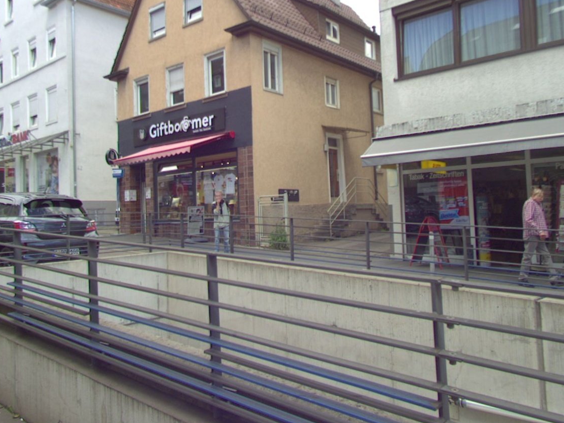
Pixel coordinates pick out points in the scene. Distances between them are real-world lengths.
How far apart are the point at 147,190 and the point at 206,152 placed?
133 inches

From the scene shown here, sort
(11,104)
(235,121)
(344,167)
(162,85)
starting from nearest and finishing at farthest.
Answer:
(235,121), (162,85), (344,167), (11,104)

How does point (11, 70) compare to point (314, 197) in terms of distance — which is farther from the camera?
point (11, 70)

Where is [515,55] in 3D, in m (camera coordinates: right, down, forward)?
(4.94, -3.22, 10.88)

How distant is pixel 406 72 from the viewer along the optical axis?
12782 mm

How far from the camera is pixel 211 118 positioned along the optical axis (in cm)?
1620

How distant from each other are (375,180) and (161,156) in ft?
32.1

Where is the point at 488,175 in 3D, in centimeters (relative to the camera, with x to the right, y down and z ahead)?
(691, -121, 1747)

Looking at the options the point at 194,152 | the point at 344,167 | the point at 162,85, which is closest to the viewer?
the point at 194,152

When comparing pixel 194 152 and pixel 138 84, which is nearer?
pixel 194 152

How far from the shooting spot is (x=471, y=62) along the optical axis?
11595mm

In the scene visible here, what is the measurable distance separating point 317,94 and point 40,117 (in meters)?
14.4

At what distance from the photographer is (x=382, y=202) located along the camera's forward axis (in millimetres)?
21842

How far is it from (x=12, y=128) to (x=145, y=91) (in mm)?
10226

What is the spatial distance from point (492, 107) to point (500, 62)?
3.06ft

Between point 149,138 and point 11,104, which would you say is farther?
point 11,104

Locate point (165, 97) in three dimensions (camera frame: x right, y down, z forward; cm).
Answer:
(-428, -407, 1793)

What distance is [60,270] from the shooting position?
9.83m

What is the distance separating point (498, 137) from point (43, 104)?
843 inches

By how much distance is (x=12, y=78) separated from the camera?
26.0m

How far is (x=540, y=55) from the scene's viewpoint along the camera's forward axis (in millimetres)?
10551

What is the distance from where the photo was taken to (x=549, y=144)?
8891 millimetres

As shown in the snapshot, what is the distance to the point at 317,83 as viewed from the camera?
18350 millimetres
